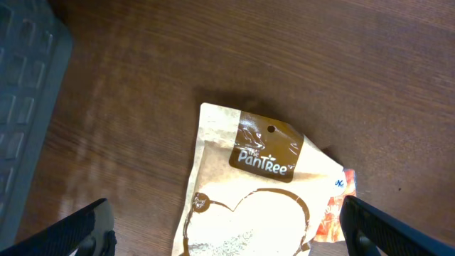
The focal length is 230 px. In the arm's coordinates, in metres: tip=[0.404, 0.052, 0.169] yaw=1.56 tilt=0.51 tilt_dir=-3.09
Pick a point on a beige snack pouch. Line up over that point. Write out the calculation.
Beige snack pouch: at (263, 176)
Spot straight below the gripper: (232, 167)
Offset right in the picture ≈ 0.033 m
Offset up in the picture ≈ -0.009 m
Picture right, in the arm's axes = (cos(yaw), sin(yaw)) = (cos(1.56), sin(1.56)) = (0.011, 1.000)
Picture up, in the arm's axes = (-sin(yaw), cos(yaw)) = (-1.000, 0.011)
Move = offset right * picture right + offset up * picture up = 0.033 * (0.011, 1.000) + (-0.009) * (-1.000, 0.011) = (0.009, 0.033) m
Goal = tip + move = (0.404, 0.052) + (0.009, 0.033) = (0.413, 0.085) m
Length of the move = sqrt(0.009^2 + 0.033^2) = 0.034 m
Lined up before the move (within 0.02 m)? 0.034 >= 0.02, so no
